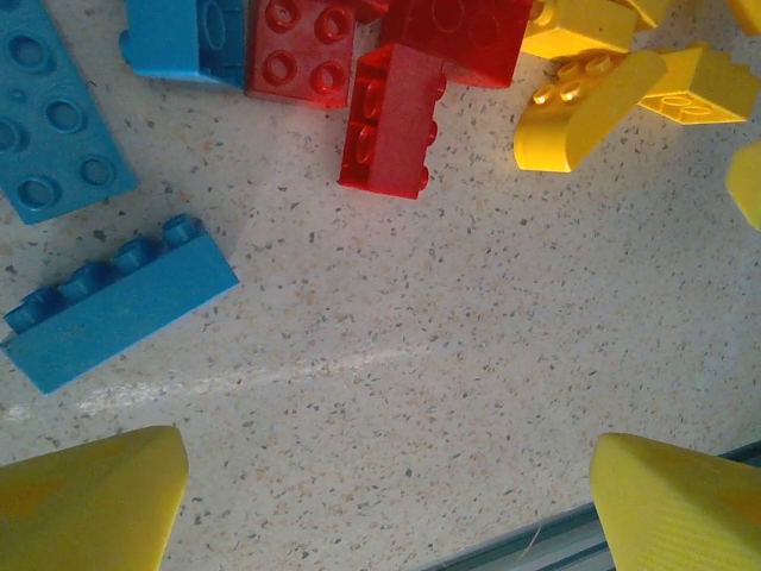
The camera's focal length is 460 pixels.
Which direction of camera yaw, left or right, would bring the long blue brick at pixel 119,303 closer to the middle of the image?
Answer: left
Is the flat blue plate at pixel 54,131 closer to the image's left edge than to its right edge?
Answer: yes
